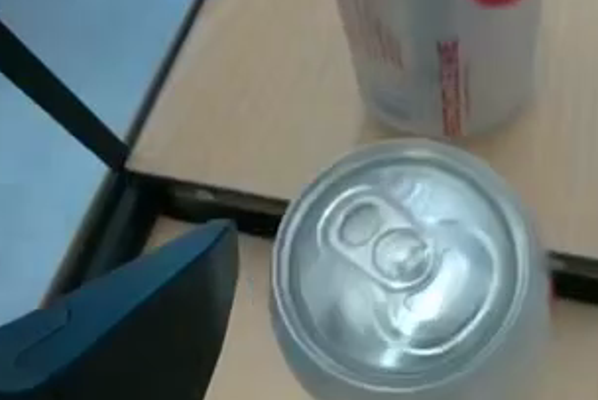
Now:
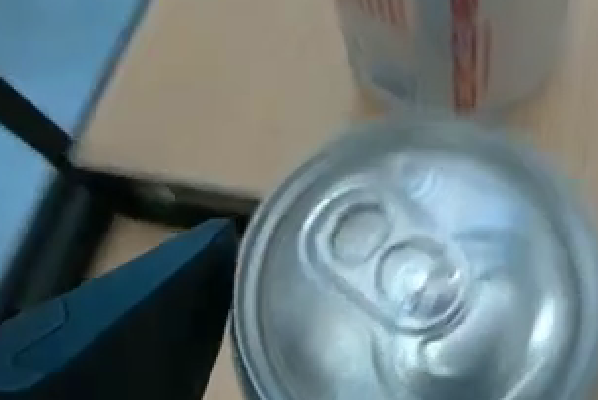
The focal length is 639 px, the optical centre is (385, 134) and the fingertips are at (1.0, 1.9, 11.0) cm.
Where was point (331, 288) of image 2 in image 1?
[341, 262]
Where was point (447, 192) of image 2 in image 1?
[423, 196]
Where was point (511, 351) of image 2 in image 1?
[466, 302]
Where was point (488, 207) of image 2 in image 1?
[452, 206]
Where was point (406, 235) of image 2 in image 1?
[392, 226]
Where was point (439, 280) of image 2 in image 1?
[416, 256]
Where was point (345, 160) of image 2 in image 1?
[349, 173]
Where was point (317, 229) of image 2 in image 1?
[330, 222]
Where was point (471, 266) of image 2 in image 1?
[438, 246]
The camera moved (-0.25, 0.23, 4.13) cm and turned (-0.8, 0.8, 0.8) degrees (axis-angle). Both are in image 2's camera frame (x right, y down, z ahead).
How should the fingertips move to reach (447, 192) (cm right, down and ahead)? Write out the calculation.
Match in image 1: (423, 196)
Lens distortion: small
Without the rotation = (423, 196) rotated by (0.8, -0.8, -0.8) degrees = (415, 186)
Disparity in x = 415 - 447 = -32 px
Pixels from centre = 415 - 385 = 30 px
Depth = (focal length * move right - pixels from centre * move ahead) / disparity = (639 * (-0.25) - 30 * 4.13) / (-32) = (-159.75 - 123.9) / (-32) = -283.65 / (-32) = 8.9 cm
Right of the camera = (x - centre x) * depth / focal length = (447 - 385) * 8.9 / 639 = 0.9 cm
Down from the camera = (y - centre y) * depth / focal length = (192 - 134) * 8.9 / 639 = 0.8 cm
Offset = (right, down, depth) - fingertips = (0.9, 0.8, 8.9) - (1.0, 1.9, 11.0) = (-0.1, -1.1, -2.1) cm
Would the fingertips close on that exact spot? maybe
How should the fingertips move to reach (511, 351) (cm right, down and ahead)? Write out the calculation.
Match in image 1: (466, 302)
Lens distortion: small
Without the rotation = (466, 302) rotated by (0.8, -0.8, -0.8) degrees = (459, 291)
Disparity in y = 291 - 351 = -60 px
Pixels from centre = 291 - 134 = 157 px
Depth = (focal length * move down - pixels from centre * move ahead) / disparity = (639 * 0.23 - 157 * 4.13) / (-60) = (146.97 - 648.41) / (-60) = -501.44 / (-60) = 8.4 cm
Right of the camera = (x - centre x) * depth / focal length = (511 - 385) * 8.4 / 639 = 1.7 cm
Down from the camera = (y - centre y) * depth / focal length = (351 - 134) * 8.4 / 639 = 2.9 cm
Offset = (right, down, depth) - fingertips = (1.7, 2.9, 8.4) - (1.0, 1.9, 11.0) = (0.7, 1.0, -2.6) cm
Would the fingertips close on that exact spot? maybe
